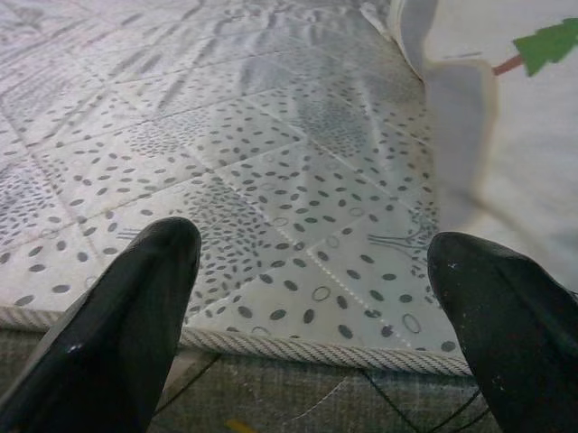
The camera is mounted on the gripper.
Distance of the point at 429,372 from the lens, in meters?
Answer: 0.174 meters.
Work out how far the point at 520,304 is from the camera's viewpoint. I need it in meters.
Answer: 0.066 meters.
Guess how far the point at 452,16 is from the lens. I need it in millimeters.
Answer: 344 millimeters.
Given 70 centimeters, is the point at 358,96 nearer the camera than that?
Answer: Yep.
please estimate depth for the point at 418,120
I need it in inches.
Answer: 15.0 inches.
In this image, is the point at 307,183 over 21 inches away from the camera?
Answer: Nope.
